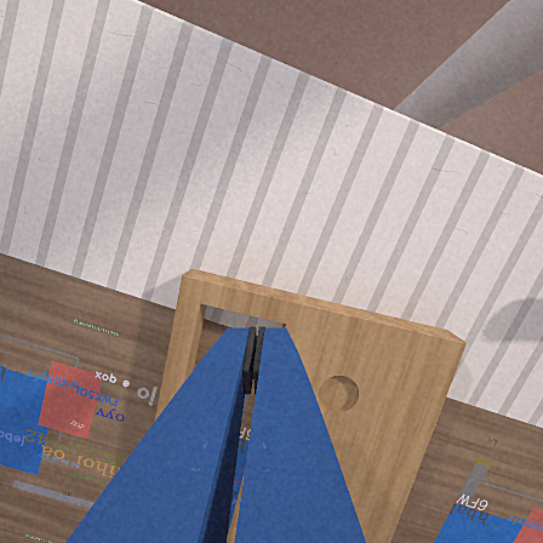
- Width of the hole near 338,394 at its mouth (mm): 21 millimeters
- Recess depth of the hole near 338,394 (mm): 4 millimeters
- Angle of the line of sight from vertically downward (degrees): 10°
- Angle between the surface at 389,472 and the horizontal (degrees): 0°
